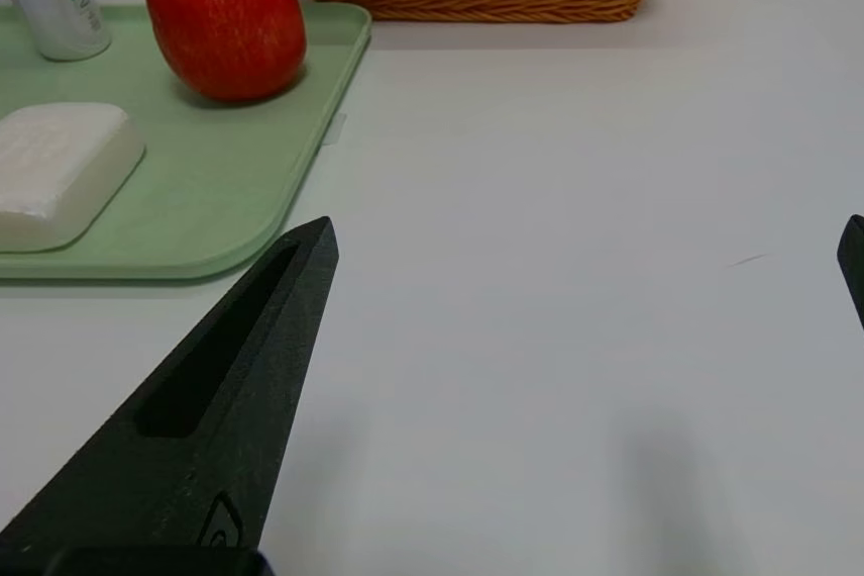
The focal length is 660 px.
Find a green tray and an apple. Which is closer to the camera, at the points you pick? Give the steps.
Green tray: at (194, 214), depth ≈ 29.4 cm
Apple: at (225, 15), depth ≈ 32.6 cm
Depths: 29.4 < 32.6
Closer: green tray
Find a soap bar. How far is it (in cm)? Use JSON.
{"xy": [19, 194], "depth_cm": 26.0}
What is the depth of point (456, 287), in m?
0.259
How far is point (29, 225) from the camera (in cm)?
26.0
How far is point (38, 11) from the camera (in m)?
0.387
